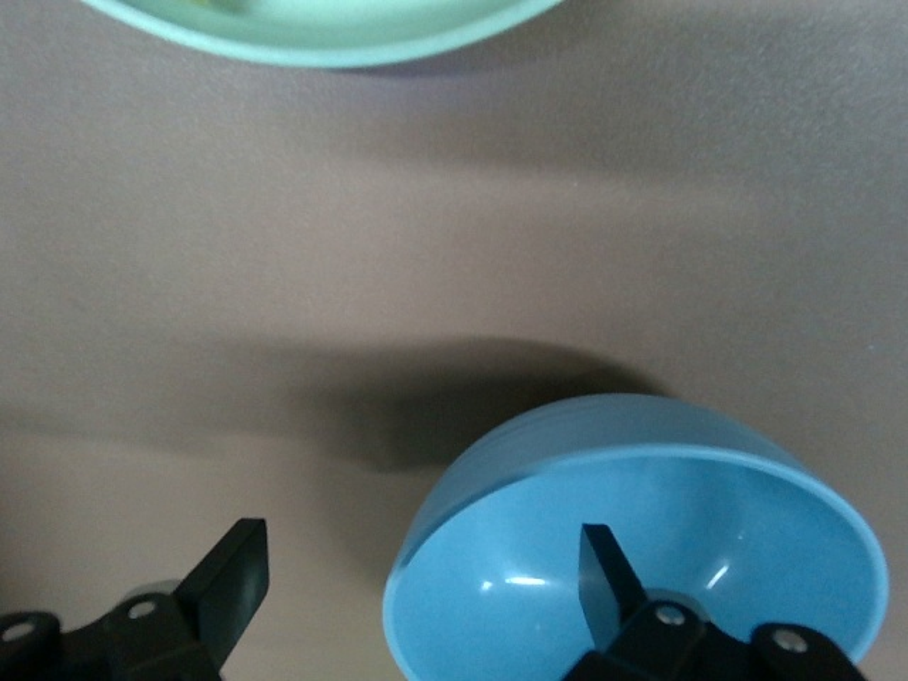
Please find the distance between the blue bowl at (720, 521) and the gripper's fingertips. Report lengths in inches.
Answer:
~4.0 inches.
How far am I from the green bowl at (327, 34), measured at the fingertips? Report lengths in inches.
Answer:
~5.5 inches.
